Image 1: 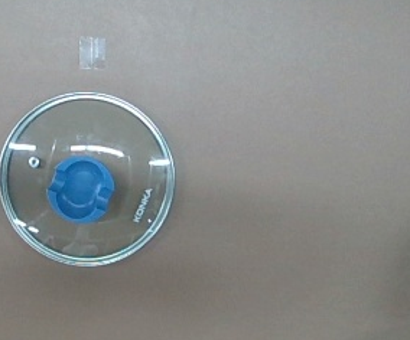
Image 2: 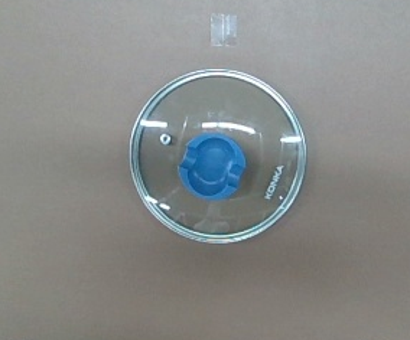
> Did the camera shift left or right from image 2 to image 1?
right
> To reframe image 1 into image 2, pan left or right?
left
